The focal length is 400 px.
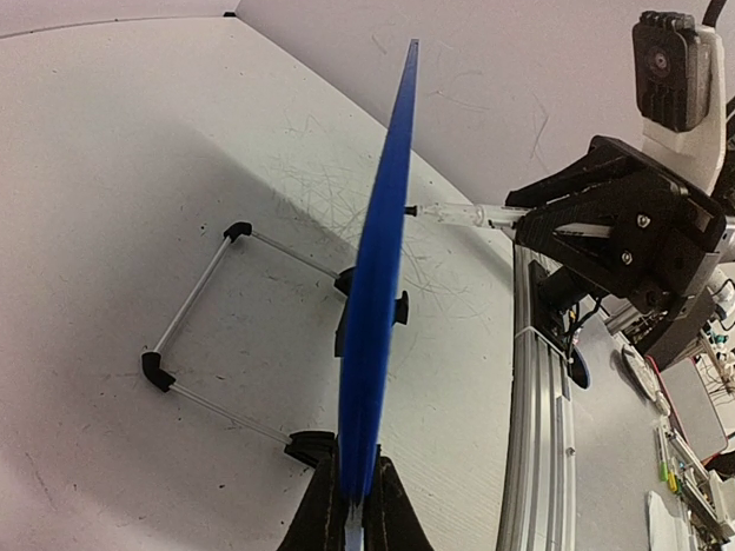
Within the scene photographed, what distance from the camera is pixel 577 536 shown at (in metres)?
0.33

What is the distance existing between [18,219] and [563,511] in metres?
0.54

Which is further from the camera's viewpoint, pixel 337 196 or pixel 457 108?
pixel 457 108

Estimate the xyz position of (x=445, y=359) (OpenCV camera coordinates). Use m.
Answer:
(0.078, 0.084, 0.388)

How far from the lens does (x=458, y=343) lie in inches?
16.49

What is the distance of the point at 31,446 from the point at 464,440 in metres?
0.33

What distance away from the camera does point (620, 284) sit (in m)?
0.18

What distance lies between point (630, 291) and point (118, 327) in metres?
0.29

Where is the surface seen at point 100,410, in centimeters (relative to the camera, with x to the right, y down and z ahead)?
(-14.5, 7.5, 17.7)

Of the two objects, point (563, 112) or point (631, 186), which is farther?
point (563, 112)

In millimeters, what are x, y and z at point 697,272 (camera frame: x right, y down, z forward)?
(165, 0, 153)

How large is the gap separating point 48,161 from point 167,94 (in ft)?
0.61

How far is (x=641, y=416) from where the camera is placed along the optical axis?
633 mm

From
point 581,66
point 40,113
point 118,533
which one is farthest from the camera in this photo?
point 581,66

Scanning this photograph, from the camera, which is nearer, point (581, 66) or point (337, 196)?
point (337, 196)

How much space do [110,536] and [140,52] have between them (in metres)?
0.52

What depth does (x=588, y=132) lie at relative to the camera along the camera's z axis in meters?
0.62

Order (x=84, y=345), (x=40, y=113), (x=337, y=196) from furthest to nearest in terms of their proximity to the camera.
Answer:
(x=337, y=196) > (x=40, y=113) > (x=84, y=345)

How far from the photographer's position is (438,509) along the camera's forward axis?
270 mm

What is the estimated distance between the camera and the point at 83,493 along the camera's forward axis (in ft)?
0.47

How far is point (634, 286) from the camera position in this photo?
180 mm

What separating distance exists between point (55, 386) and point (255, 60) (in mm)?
576

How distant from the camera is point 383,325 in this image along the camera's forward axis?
5.4 centimetres
